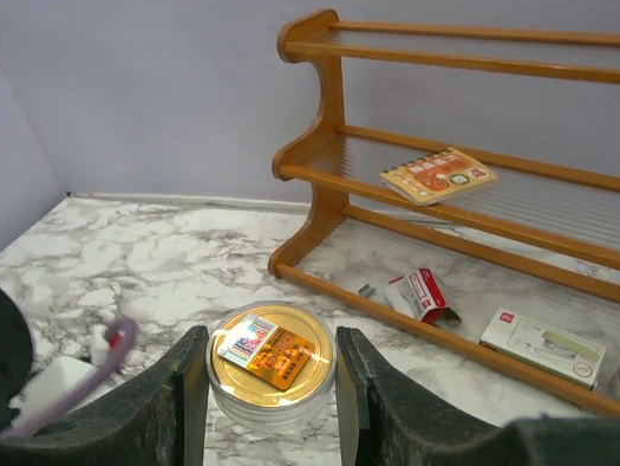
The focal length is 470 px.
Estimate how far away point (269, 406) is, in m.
0.127
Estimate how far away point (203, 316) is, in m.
0.625
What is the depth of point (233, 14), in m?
0.642
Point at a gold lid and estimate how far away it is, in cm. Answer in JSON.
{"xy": [237, 382], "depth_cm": 13.1}
